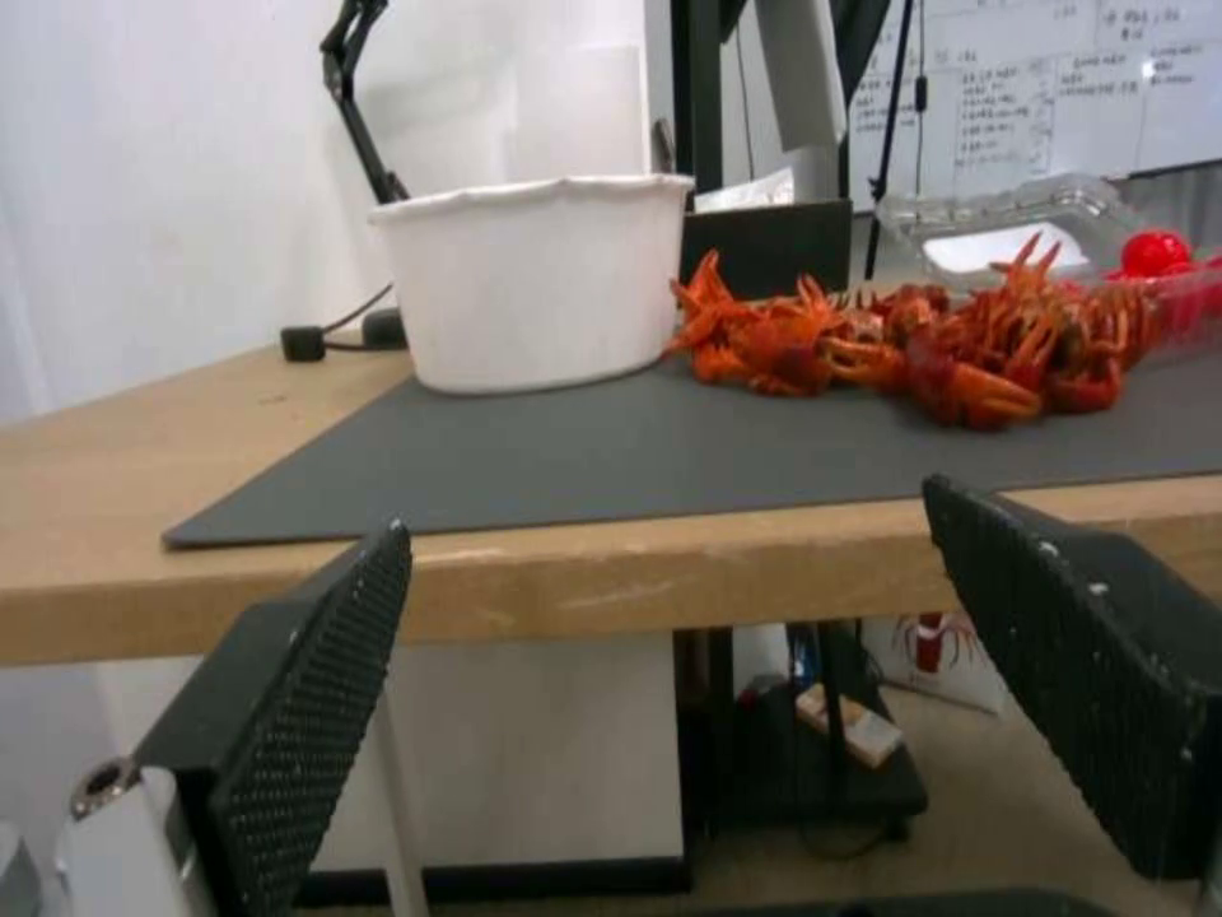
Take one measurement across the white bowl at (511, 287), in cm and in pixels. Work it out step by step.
True span ≈ 17.7 cm
Edges: (399, 300), (677, 269)
Span in pixels = √((677 − 399)² + (300 − 269)²) = 280 px
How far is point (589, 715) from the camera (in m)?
0.984
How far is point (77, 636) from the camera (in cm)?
21.9
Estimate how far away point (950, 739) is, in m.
1.282
